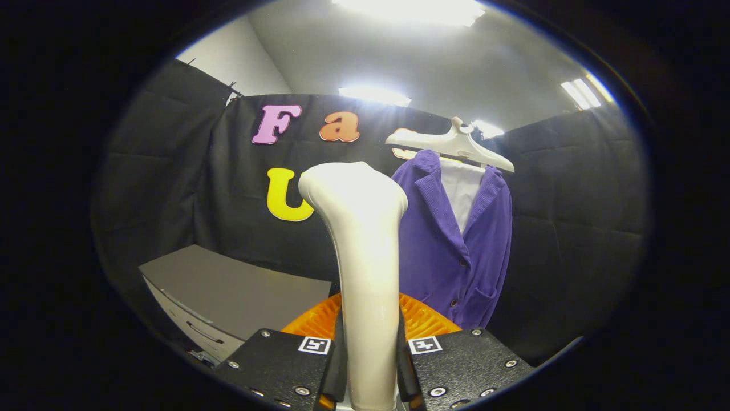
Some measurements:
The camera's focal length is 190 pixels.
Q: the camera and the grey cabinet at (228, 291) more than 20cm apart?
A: yes
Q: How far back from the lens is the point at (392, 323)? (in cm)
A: 9.0cm
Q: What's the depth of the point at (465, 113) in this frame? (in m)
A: 2.060m
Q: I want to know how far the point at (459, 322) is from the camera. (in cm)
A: 35.8cm
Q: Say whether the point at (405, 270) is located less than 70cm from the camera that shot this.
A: yes
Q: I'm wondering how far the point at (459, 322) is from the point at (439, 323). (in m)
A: 0.419m
